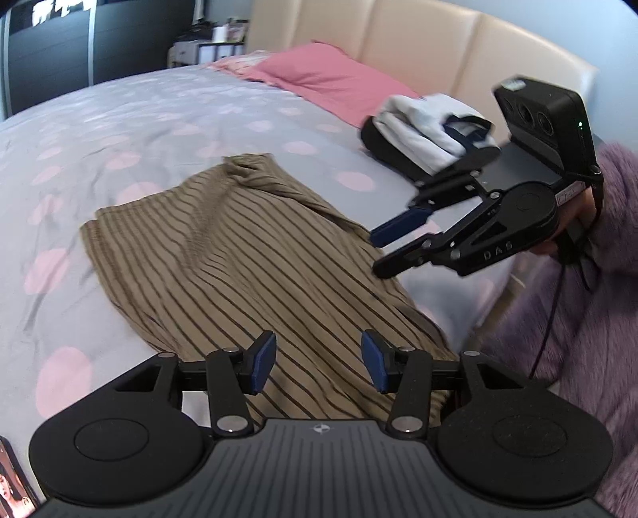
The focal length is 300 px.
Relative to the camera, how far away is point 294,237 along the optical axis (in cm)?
32.8

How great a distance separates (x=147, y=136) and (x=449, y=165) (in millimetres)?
582

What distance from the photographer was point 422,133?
1.553 ft

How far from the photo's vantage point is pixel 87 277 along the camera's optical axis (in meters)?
0.243

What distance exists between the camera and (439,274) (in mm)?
365

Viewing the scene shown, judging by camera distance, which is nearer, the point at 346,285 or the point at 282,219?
the point at 346,285

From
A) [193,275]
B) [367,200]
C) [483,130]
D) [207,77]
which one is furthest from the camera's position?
[207,77]

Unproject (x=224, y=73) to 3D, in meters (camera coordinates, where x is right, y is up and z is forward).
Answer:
(-0.455, 0.911, 1.131)

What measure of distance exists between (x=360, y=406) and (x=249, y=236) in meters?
0.211

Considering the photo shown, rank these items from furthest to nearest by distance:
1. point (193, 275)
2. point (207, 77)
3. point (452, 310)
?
point (207, 77)
point (452, 310)
point (193, 275)

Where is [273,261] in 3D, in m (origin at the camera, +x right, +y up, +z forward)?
(-0.049, 0.005, 0.299)

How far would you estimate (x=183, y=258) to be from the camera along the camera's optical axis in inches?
10.63

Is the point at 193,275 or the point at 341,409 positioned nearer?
the point at 341,409

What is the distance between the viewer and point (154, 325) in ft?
0.717

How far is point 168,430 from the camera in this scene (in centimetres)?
5.3

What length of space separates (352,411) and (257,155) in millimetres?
394

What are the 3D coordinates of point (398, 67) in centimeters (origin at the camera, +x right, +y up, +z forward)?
(31.1, 80.1, 97.5)

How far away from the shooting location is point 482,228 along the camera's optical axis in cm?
16.7

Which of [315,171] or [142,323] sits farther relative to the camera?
[315,171]

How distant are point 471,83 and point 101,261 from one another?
1.158 m

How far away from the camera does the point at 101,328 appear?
214 mm

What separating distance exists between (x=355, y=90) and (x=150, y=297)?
880 millimetres

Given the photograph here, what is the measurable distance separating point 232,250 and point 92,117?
30.11 inches
